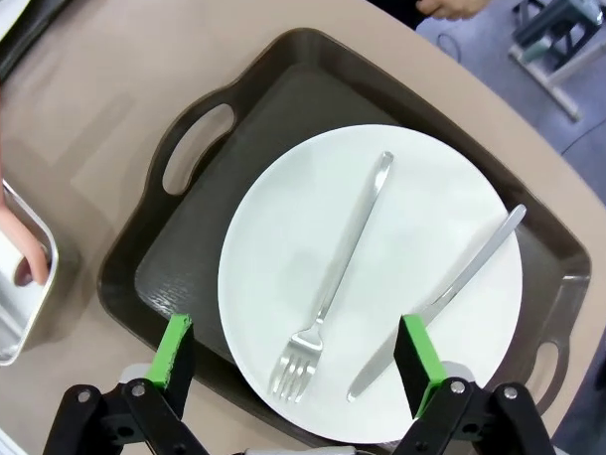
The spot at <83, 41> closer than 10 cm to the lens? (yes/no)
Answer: No.
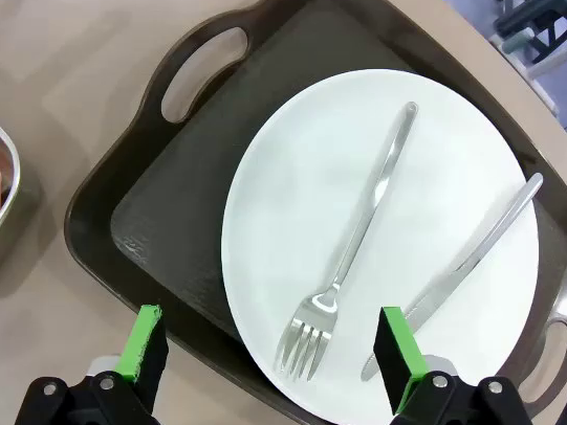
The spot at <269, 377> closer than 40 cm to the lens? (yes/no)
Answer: Yes.
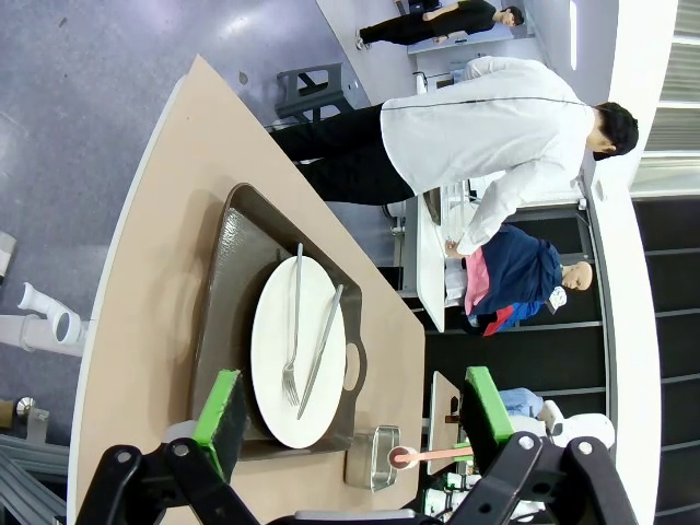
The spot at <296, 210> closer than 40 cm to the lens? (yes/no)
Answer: No.
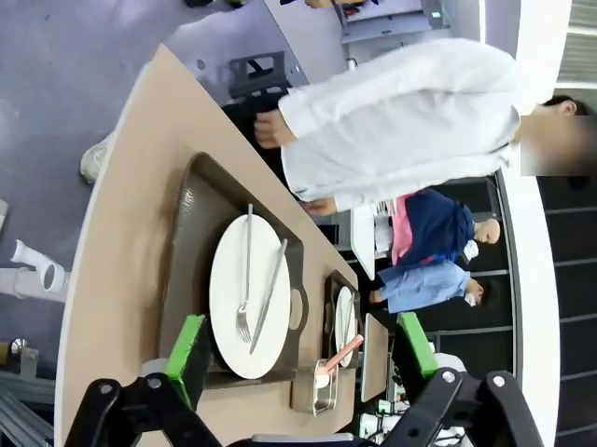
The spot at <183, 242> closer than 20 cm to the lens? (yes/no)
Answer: No.
